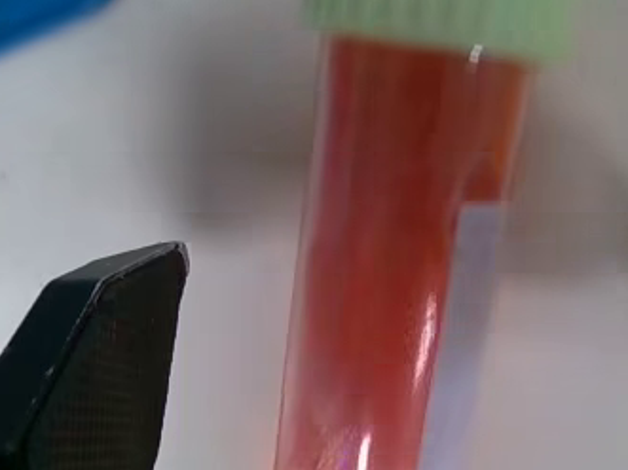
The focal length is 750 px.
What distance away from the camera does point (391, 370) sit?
0.099m

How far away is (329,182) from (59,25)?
0.057 metres

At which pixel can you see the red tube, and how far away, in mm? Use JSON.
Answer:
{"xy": [405, 300], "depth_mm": 95}

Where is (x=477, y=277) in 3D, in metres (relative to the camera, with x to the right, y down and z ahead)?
(0.022, 0.006, 0.098)

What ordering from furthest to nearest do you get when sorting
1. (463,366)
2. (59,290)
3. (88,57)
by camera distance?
(88,57), (463,366), (59,290)

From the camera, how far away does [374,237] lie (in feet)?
0.308

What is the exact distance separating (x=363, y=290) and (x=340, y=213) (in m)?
0.010

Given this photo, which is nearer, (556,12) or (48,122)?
(556,12)

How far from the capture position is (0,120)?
12.9cm

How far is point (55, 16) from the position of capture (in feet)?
0.396

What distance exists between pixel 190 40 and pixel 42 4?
0.024m

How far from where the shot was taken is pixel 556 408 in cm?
11.5

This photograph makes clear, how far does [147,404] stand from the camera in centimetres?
8.9

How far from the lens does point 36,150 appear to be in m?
0.129

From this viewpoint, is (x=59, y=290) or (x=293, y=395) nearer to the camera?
(x=59, y=290)

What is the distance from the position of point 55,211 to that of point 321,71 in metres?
0.058

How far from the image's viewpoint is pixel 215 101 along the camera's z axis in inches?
4.75

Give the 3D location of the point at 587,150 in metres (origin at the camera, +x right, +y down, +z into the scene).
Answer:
(0.041, -0.013, 0.110)
